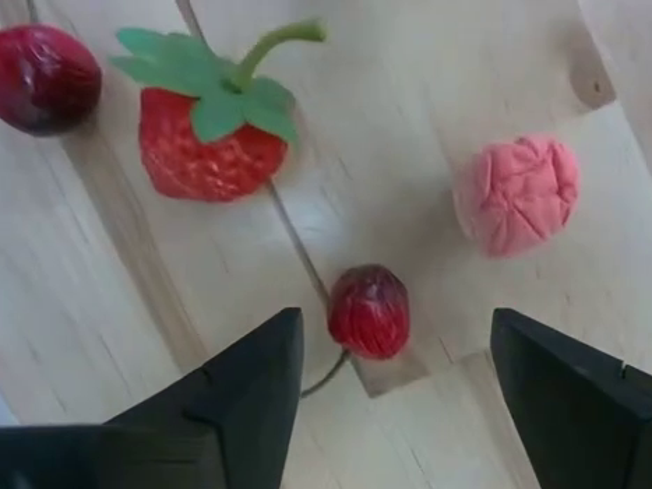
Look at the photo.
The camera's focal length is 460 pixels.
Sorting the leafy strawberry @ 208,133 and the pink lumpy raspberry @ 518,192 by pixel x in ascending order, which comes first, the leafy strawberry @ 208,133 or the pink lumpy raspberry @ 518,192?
The leafy strawberry.
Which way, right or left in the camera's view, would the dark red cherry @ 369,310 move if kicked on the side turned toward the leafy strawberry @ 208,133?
Right.
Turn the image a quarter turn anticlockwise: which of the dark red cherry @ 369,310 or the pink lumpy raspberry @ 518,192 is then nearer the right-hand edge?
The dark red cherry.
